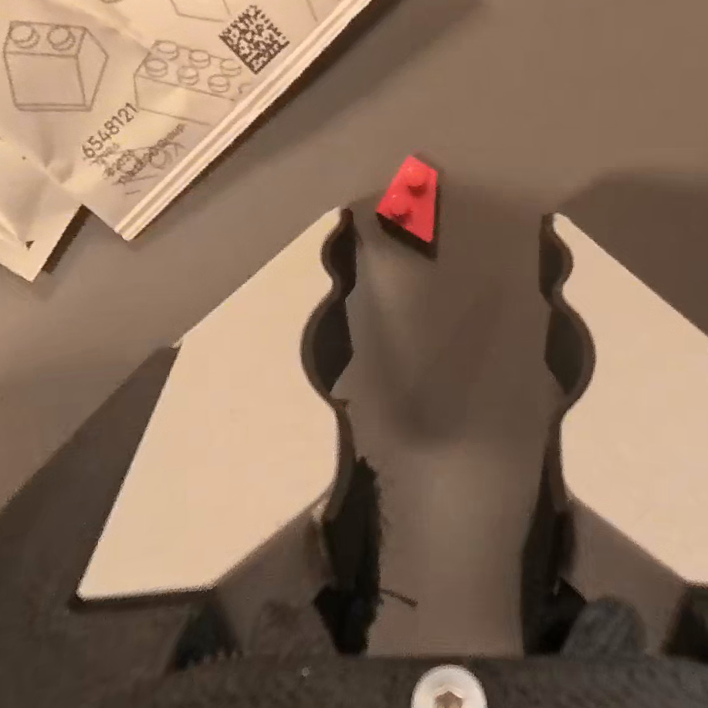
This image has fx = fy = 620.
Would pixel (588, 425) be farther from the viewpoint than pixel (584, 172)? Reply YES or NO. NO
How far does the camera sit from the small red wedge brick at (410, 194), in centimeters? 14.9 centimeters
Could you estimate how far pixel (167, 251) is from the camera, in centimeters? 15.4 centimeters
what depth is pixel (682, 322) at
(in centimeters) 9.2 centimeters
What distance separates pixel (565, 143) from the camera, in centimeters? 14.9 centimeters
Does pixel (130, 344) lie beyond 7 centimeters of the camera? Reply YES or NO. YES
